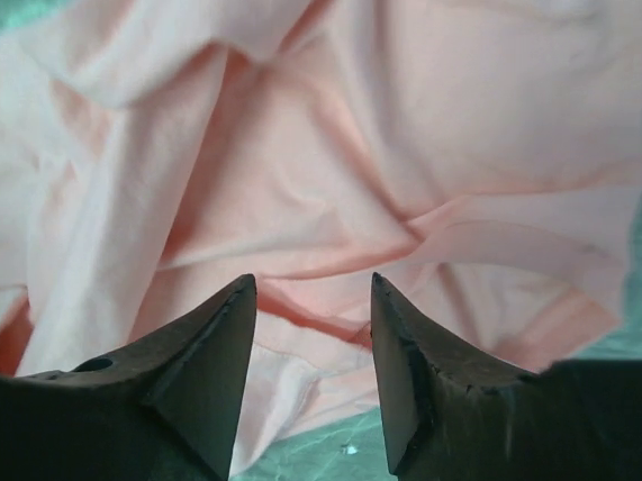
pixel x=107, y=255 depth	0.22 meters
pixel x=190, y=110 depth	0.19 meters
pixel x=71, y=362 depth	0.24 meters
